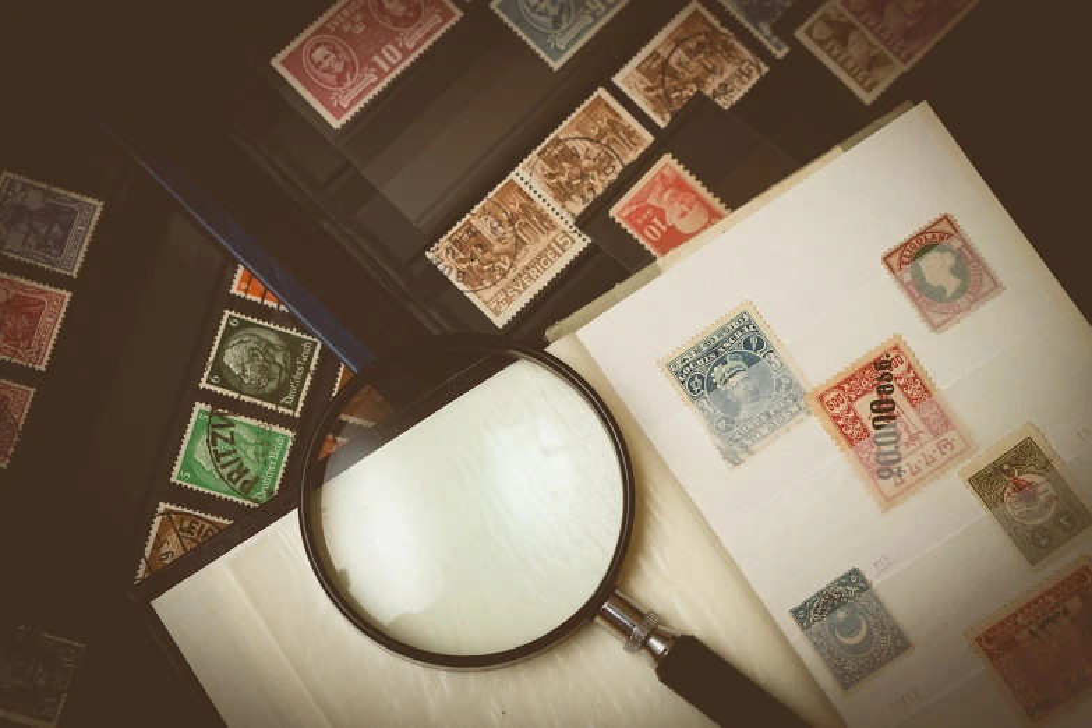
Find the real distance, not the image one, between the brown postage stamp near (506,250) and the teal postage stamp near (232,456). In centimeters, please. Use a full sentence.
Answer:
The actual distance between the brown postage stamp near (506,250) and the teal postage stamp near (232,456) is close to 9.0 cm.
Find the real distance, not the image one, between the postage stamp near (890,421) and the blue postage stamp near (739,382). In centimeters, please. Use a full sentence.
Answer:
The actual distance between the postage stamp near (890,421) and the blue postage stamp near (739,382) is close to 3.2 cm.
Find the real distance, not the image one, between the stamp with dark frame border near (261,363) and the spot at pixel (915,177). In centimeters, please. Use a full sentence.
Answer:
The actual distance between the stamp with dark frame border near (261,363) and the spot at pixel (915,177) is close to 16.4 cm.
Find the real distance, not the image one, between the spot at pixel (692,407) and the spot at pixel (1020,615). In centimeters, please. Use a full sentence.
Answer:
The actual distance between the spot at pixel (692,407) and the spot at pixel (1020,615) is close to 7.7 cm.
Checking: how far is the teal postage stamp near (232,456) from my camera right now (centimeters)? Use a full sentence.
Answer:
The camera sees the teal postage stamp near (232,456) at a depth of 20.3 cm.
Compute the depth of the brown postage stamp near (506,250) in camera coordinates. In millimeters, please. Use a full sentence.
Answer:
From the lens, the brown postage stamp near (506,250) is about 198 mm away.
